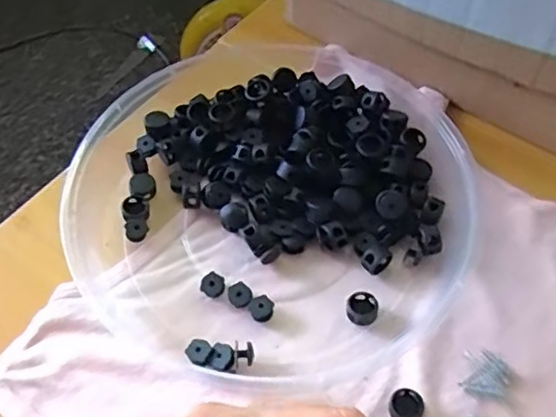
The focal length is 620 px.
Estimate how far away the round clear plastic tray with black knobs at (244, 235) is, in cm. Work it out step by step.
Edge pixels: (61, 214), (477, 214)
Real size ~ 25.5 cm
Size in pixels = 477 - 61 = 416 px
Depth = focal length * real size / size in pixels = 620 * 25.5 / 416 = 38.0 cm
